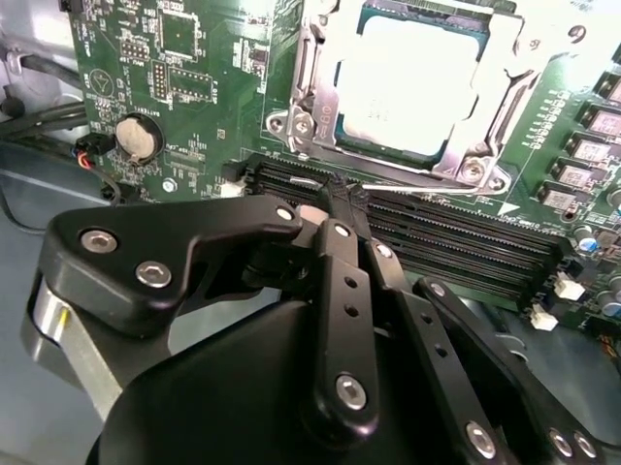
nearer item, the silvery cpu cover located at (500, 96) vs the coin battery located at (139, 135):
the silvery cpu cover
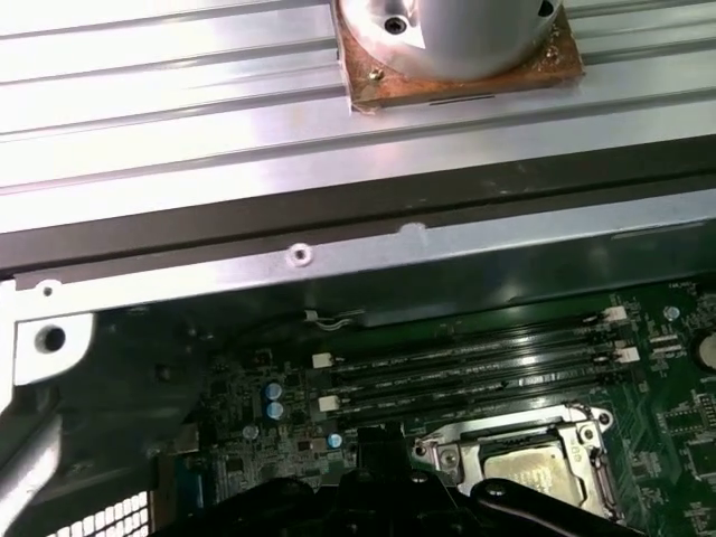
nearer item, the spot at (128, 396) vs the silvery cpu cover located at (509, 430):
the spot at (128, 396)
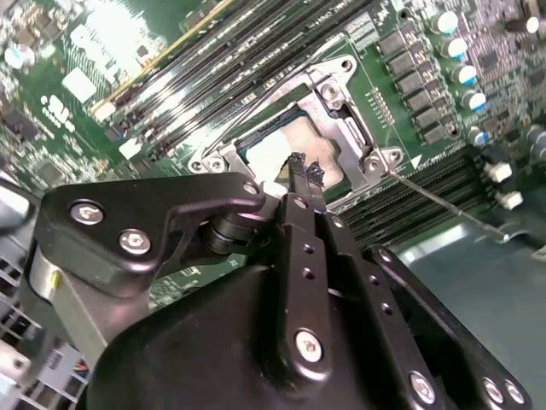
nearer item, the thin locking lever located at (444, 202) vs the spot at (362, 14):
the spot at (362, 14)
